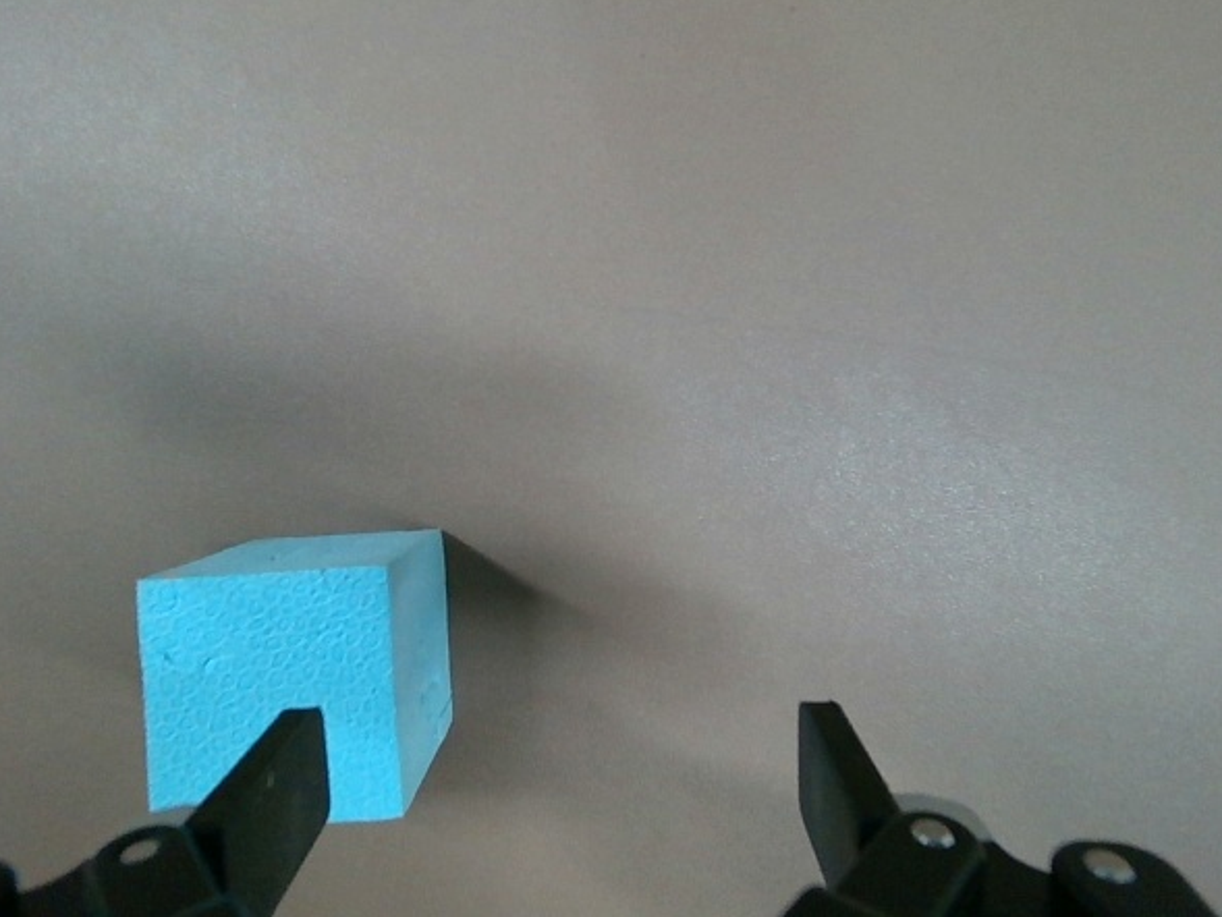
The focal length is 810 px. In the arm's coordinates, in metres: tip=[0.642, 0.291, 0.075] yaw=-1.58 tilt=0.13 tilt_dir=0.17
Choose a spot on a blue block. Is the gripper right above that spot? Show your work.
Blue block: pixel (264, 627)
Going straight down, the gripper lands at: (585, 624)
Error right in the image ≈ -0.071 m
Error up in the image ≈ 0.013 m
Image right, in the arm's axes = (cos(yaw), sin(yaw)) = (cos(-1.58), sin(-1.58)) = (-0.009, -1.000)
Image up, in the arm's axes = (-sin(yaw), cos(yaw)) = (1.000, -0.009)
Move = error right · image right + error up · image up = -0.071 · (-0.009, -1.000) + 0.013 · (1.000, -0.009) = (0.014, 0.071) m
Target = tip + move = (0.642, 0.291) + (0.014, 0.071) = (0.656, 0.362) m
Distance to move = √(0.014² + 0.071²) = 0.072 m
Lined up (within 0.02 m)? 0.072 ≥ 0.02, so no
